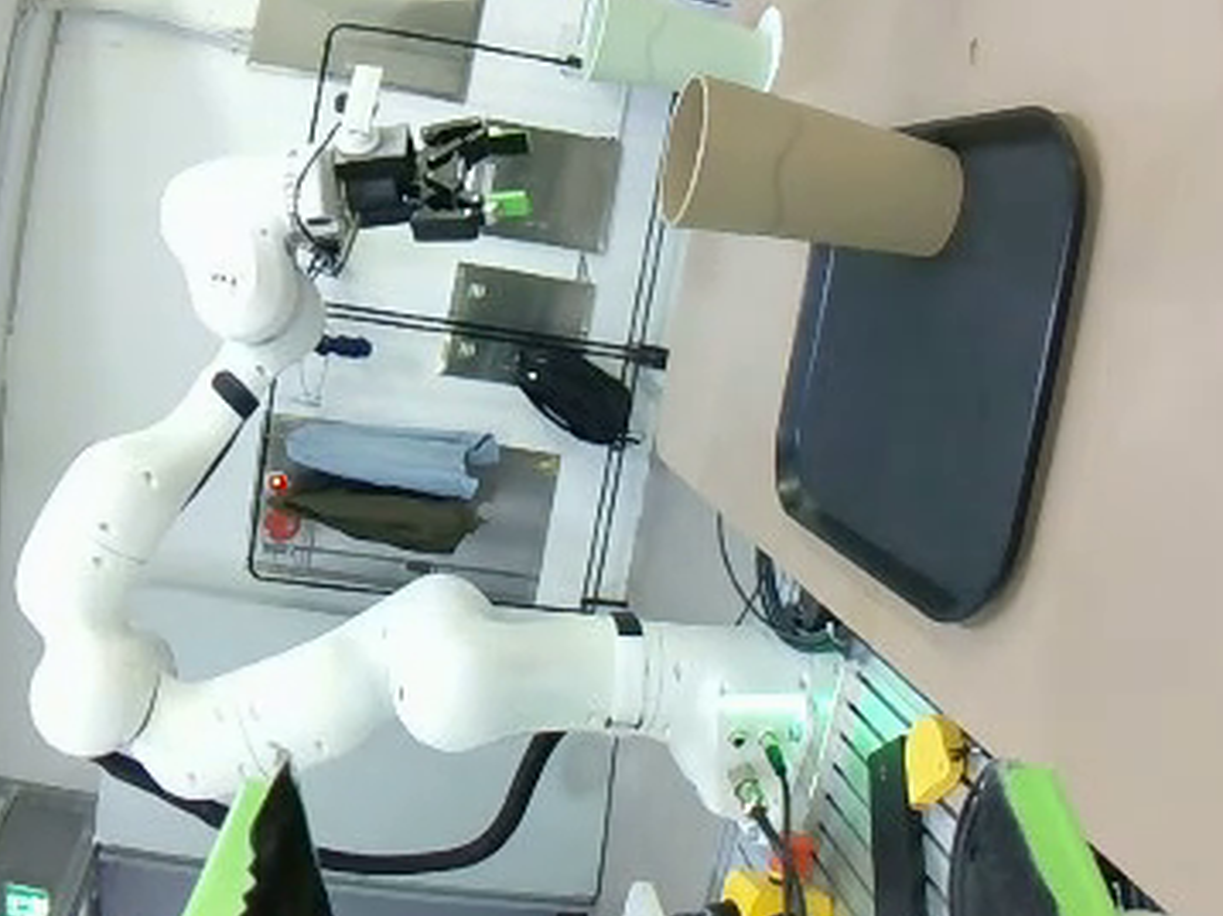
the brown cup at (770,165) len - 16.7 centimetres
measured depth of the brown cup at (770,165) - 63.2 centimetres
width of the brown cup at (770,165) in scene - 7.3 centimetres
